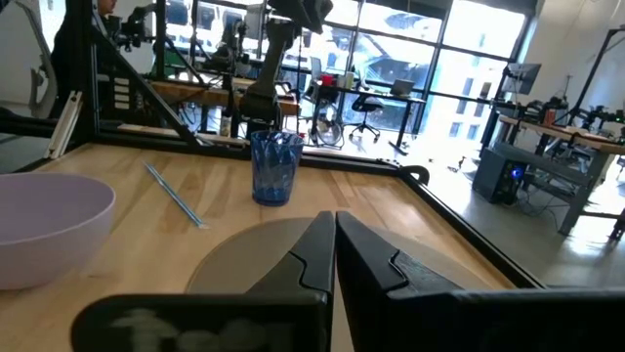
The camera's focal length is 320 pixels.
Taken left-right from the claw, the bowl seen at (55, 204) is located thirty centimetres left.
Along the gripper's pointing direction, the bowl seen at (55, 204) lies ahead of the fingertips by twenty-two centimetres.
